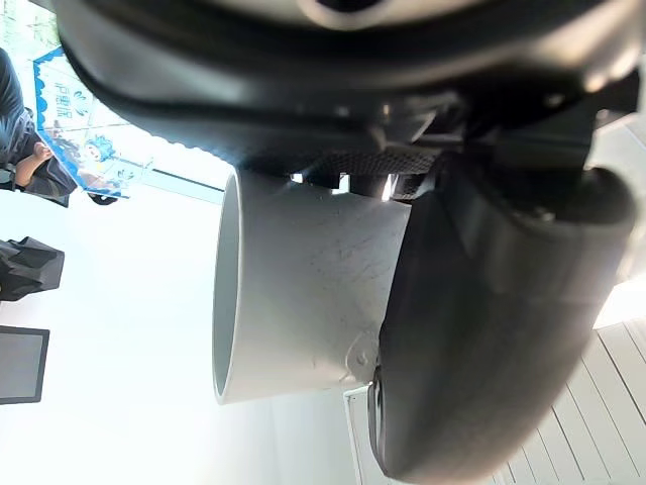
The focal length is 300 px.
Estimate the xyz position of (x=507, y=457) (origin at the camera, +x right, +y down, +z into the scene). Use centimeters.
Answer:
(3.6, 4.2, 6.4)

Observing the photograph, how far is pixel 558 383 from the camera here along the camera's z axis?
0.054 m

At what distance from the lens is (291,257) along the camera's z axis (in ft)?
0.266

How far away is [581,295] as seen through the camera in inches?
1.78

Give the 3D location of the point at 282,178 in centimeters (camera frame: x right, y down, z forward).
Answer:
(-1.6, -2.3, 8.8)

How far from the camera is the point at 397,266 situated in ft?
0.223

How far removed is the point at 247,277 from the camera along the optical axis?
0.077 metres

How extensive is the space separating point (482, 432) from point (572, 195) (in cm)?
4.7

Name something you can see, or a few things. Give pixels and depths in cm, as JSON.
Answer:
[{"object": "cup", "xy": [294, 294], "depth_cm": 8.0}]

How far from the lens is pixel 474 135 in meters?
0.053

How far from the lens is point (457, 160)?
0.051 metres

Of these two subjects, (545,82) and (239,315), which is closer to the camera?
(545,82)

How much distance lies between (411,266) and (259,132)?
0.039m

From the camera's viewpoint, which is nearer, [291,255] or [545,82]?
[545,82]

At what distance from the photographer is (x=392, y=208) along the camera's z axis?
0.319ft

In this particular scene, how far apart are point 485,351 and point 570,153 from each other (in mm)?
35

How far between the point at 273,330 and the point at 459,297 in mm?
48
